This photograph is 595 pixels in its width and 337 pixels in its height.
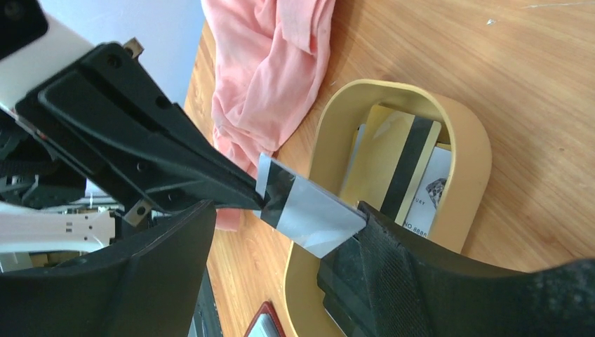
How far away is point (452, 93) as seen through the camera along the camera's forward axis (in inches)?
6.87

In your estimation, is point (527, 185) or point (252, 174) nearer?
point (527, 185)

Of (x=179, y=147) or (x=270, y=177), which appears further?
(x=179, y=147)

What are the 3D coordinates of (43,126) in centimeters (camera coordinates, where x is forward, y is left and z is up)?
(15.5, 13.0, 2.1)

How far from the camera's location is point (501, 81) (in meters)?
0.15

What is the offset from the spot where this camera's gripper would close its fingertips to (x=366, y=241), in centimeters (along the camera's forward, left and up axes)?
(-2.6, -3.5, -1.1)

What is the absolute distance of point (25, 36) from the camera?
152 mm

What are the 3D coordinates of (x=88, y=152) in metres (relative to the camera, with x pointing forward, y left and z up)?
(0.171, 0.118, 0.008)

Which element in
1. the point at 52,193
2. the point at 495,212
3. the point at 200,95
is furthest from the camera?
the point at 200,95

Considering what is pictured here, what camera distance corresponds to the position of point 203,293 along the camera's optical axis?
54.2cm

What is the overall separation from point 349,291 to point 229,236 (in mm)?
276

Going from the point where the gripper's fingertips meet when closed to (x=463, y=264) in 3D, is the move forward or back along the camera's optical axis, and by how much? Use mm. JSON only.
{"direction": "back", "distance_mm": 78}

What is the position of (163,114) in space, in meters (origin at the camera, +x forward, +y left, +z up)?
(0.172, 0.075, 0.030)

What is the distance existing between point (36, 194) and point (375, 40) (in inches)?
12.02

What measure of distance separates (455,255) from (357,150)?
0.454 ft

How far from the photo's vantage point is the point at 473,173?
0.453 ft

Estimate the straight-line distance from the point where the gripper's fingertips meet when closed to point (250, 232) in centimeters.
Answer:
25.8

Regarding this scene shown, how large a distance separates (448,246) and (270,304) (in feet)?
0.81

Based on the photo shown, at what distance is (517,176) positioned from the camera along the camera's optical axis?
0.15 m

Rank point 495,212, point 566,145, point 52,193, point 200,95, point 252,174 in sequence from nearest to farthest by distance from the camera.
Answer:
point 566,145, point 495,212, point 52,193, point 252,174, point 200,95

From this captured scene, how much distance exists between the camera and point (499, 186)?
0.15m

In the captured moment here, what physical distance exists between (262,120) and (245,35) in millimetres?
95

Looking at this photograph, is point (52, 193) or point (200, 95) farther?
point (200, 95)

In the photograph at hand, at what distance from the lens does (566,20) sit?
133 millimetres

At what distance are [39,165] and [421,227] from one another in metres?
0.28

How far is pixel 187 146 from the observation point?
172mm

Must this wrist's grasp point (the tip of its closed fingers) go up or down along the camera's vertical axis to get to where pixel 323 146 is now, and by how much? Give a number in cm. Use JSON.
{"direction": "up", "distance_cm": 3.4}
